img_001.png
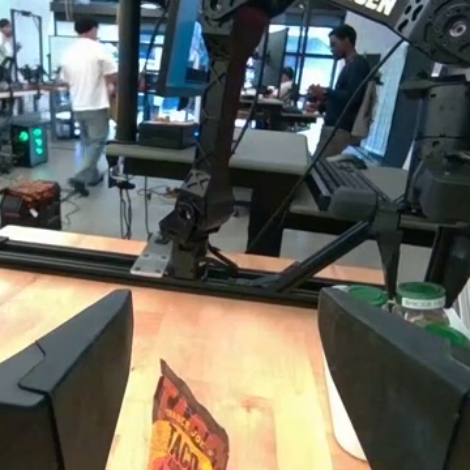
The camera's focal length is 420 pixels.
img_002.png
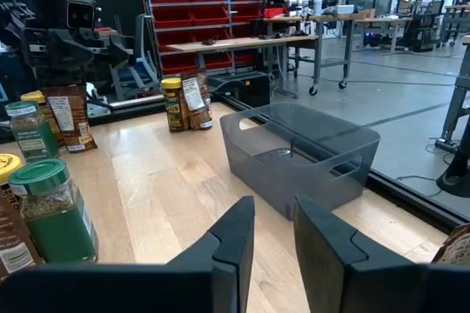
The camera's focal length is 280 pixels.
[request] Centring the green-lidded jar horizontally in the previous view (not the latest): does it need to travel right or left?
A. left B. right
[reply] A
